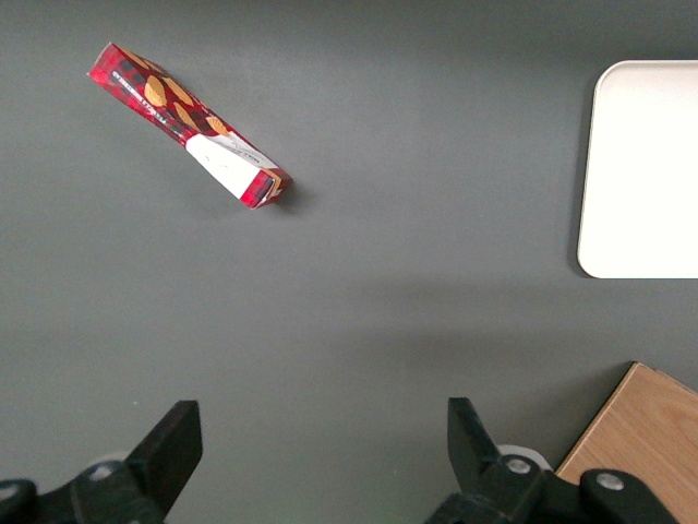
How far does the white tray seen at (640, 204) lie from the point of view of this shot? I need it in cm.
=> Looking through the camera, the white tray seen at (640, 204) is about 53.8 centimetres away.
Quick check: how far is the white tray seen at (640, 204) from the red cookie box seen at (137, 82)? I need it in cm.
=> The straight-line distance between the white tray seen at (640, 204) and the red cookie box seen at (137, 82) is 60.5 centimetres.
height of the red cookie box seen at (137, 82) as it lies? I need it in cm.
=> As it sits, the red cookie box seen at (137, 82) is 11.1 centimetres tall.
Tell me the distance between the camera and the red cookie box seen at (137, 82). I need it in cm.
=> The camera sees the red cookie box seen at (137, 82) at a depth of 42.0 centimetres.
